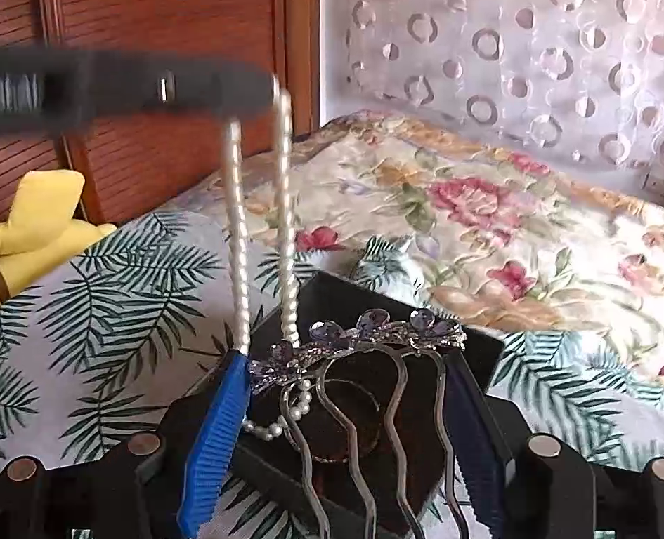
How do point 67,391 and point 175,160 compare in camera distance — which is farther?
point 175,160

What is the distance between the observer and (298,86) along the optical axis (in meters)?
1.314

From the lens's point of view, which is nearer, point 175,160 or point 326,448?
point 326,448

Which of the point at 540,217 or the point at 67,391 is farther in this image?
the point at 540,217

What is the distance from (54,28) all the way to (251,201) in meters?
0.569

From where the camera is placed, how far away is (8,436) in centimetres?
22.5

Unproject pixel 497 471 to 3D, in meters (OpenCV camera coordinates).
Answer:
(0.032, 0.039, 0.073)

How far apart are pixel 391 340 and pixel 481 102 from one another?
1.979 metres

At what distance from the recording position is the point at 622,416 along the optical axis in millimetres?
233

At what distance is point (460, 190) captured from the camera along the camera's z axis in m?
1.068

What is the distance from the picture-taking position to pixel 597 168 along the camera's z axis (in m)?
1.643

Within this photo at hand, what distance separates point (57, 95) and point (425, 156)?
1.226 metres

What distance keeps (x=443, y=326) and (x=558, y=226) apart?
3.217 ft

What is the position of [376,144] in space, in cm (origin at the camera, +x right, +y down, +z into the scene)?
(12.8, -36.3, 121.7)

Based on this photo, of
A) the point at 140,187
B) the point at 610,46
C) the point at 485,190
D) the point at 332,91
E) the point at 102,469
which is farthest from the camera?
the point at 332,91

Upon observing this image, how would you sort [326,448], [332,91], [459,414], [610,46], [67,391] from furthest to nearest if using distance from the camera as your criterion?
[332,91], [610,46], [67,391], [326,448], [459,414]

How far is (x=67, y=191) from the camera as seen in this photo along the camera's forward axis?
56.5 cm

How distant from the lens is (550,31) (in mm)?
1446

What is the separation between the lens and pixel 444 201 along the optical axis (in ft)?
3.317

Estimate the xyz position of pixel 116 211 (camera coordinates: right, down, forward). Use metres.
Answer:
(-0.505, -0.131, 0.919)

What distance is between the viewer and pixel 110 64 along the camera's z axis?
0.072 metres

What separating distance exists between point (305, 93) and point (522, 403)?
84.41 inches

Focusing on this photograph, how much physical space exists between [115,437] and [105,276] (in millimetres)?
178
